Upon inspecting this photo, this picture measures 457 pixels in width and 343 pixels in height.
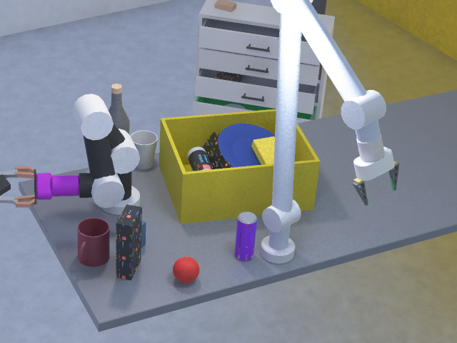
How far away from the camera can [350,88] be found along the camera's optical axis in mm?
2348

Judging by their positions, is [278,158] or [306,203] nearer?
[278,158]

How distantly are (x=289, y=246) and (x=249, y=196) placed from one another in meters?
0.208

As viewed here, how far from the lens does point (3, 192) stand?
9.240 ft

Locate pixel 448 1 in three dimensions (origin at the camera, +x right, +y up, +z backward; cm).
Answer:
(120.7, 93.2, -566.5)

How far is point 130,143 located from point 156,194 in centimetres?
24.2

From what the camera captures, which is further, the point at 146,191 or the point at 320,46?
the point at 146,191

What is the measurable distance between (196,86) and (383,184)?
169.4 centimetres

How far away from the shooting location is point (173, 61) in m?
5.510

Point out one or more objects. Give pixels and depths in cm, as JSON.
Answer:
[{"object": "box", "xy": [128, 241], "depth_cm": 263.5}, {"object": "cup", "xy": [145, 147], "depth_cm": 308.2}]

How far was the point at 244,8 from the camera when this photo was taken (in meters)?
4.679

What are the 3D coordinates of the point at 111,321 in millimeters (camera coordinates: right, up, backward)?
(-294, -374, -2575)

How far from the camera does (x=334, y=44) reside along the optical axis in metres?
2.384

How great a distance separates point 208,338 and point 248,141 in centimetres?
99.1

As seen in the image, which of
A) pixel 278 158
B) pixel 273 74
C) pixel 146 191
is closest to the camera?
pixel 278 158

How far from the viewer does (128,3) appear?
5979 millimetres

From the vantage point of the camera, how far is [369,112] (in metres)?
2.321

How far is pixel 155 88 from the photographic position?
17.218 feet
